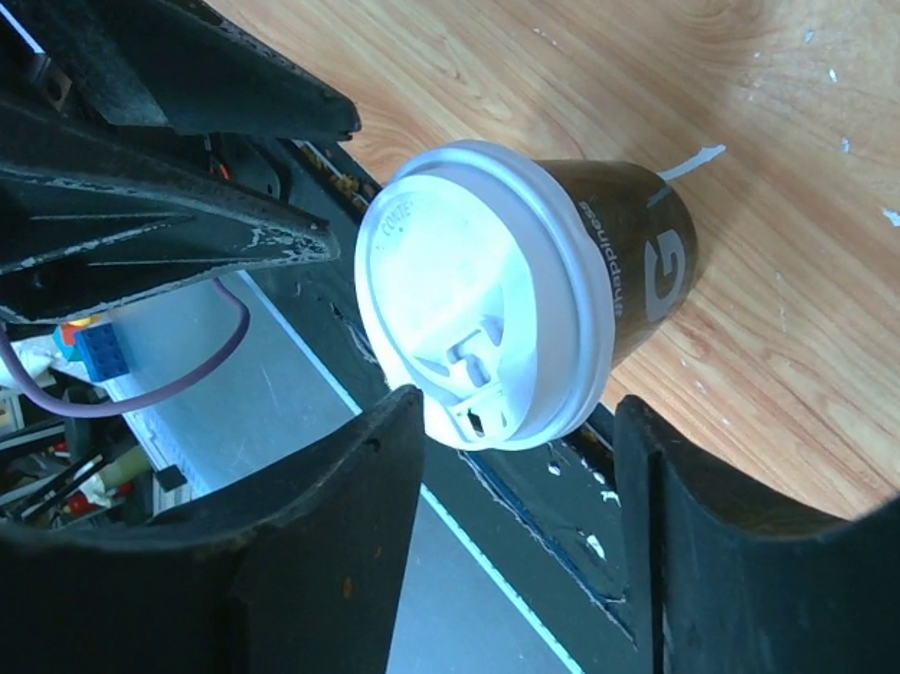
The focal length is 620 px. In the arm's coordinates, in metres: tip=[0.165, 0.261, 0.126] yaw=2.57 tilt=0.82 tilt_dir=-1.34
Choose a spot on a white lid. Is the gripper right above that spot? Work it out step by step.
White lid: at (478, 264)
Going straight down, the gripper lands at: (524, 396)
Offset right in the picture ≈ -0.017 m
Offset up in the picture ≈ 0.031 m
Picture right, in the arm's axes = (cos(yaw), sin(yaw)) = (cos(2.57), sin(2.57)) = (-0.841, 0.541)
Picture up, in the arm's axes = (-sin(yaw), cos(yaw)) = (-0.541, -0.841)
Move = offset right × picture right + offset up × picture up = -0.017 × (-0.841, 0.541) + 0.031 × (-0.541, -0.841) = (-0.002, -0.035) m
Goal = tip + move = (0.165, 0.261) + (-0.002, -0.035) = (0.163, 0.226) m
Distance to move = √((-0.002)² + (-0.035)²) = 0.035 m
Lined up (within 0.02 m)? 0.035 ≥ 0.02, so no
